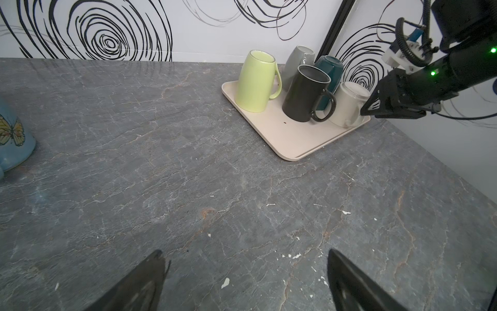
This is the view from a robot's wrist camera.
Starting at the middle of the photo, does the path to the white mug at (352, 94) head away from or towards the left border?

away from

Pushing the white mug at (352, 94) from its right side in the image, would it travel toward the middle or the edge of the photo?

the middle

